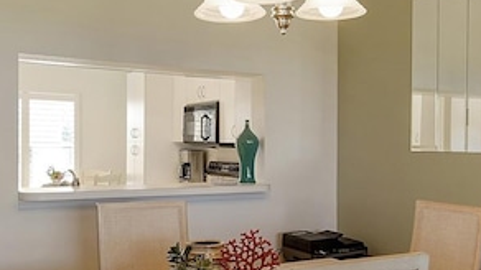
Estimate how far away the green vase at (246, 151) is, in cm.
336.5
